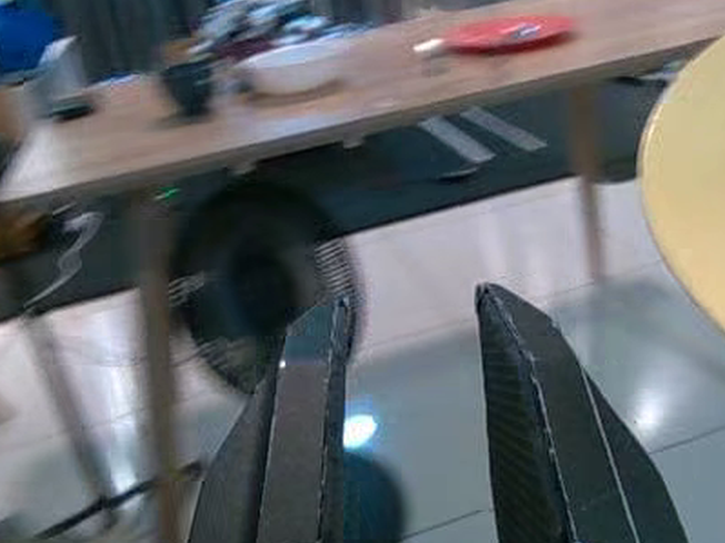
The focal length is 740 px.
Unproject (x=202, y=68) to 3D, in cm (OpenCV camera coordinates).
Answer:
(-20.8, -26.5, 94.0)

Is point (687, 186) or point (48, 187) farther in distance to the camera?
point (48, 187)

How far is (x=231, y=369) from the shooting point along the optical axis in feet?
3.155

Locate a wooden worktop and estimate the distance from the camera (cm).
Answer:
(362, 93), 91.7 cm

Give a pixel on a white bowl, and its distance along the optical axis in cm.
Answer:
[293, 66], 92.0 cm

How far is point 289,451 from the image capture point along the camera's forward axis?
0.245ft

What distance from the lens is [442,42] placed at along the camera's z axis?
1.090 metres

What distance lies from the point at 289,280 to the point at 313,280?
3.3 cm

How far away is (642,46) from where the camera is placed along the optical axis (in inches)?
36.64

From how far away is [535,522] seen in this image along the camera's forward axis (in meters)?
0.075

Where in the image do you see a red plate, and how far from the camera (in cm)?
[498, 31], 108.5 cm

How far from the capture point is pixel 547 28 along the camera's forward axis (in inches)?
41.22

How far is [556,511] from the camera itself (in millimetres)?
72

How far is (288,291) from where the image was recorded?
101.0 cm

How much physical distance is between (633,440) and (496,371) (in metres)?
0.021

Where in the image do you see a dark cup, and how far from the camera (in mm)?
(188, 84), 916 mm

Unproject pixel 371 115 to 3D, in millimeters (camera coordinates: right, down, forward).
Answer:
(10, -179, 833)

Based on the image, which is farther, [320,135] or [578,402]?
[320,135]

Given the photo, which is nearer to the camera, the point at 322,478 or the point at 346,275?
the point at 322,478

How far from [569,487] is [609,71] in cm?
89.9
